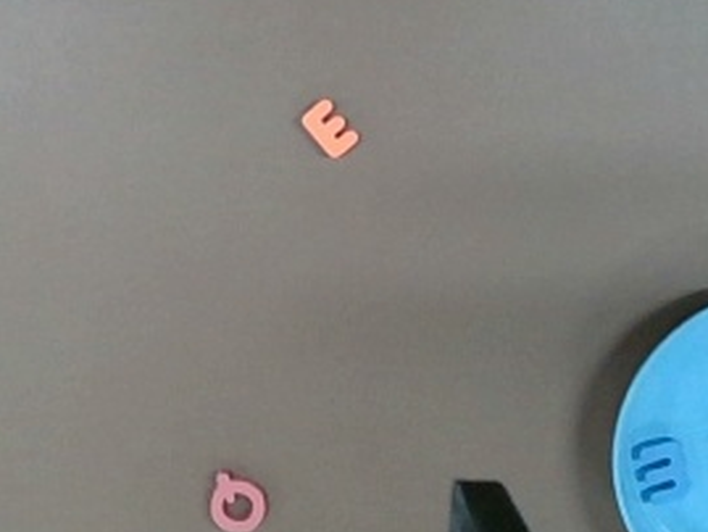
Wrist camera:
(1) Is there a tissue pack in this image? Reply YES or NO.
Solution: NO
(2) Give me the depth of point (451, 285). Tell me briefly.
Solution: Depth: 24.7 in.
